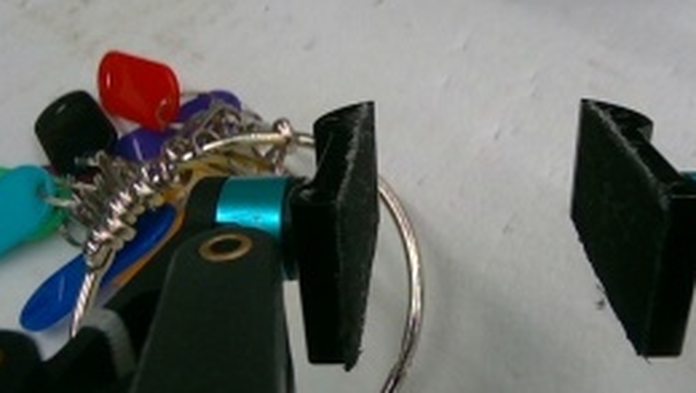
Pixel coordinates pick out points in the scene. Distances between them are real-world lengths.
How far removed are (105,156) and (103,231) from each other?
3.2 centimetres

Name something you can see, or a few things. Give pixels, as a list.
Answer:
- large silver wire key ring (397, 303)

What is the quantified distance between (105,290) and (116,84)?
75mm

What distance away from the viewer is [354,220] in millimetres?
89

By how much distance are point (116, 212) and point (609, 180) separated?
11.8cm

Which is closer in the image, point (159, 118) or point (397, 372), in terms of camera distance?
point (397, 372)

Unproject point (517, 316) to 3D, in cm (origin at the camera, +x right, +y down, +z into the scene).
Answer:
(4.2, 2.9, 13.9)

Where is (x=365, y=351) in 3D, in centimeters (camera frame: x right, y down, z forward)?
(0.5, 3.8, 14.3)

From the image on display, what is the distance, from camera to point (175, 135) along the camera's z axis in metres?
0.17

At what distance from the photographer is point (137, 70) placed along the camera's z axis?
0.639 ft

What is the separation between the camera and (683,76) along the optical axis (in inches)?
6.67

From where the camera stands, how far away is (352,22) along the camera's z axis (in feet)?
0.71

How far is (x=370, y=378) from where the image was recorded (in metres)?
0.14

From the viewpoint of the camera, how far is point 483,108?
0.18 m

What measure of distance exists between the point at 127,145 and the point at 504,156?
0.12 m

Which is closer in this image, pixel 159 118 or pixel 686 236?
pixel 686 236

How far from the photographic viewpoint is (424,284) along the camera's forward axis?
0.491 feet

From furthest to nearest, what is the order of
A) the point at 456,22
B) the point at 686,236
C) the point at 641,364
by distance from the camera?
1. the point at 456,22
2. the point at 641,364
3. the point at 686,236
